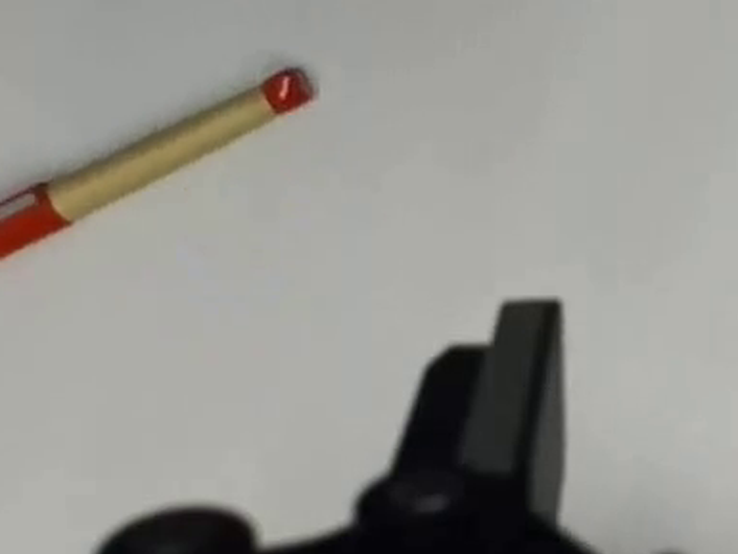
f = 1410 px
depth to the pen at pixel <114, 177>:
18.0 inches
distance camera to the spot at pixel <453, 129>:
17.6 inches
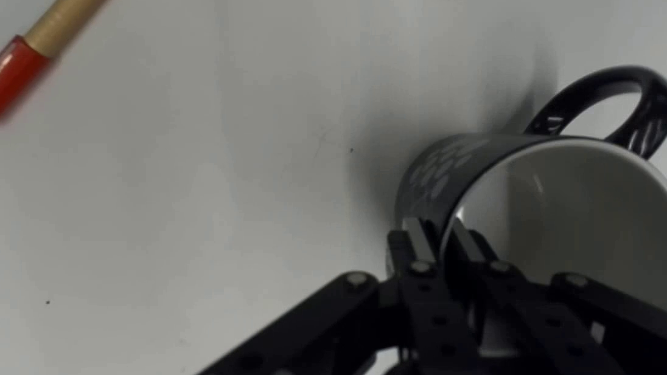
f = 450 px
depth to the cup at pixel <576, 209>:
7.9 inches
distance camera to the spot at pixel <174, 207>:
9.2 inches
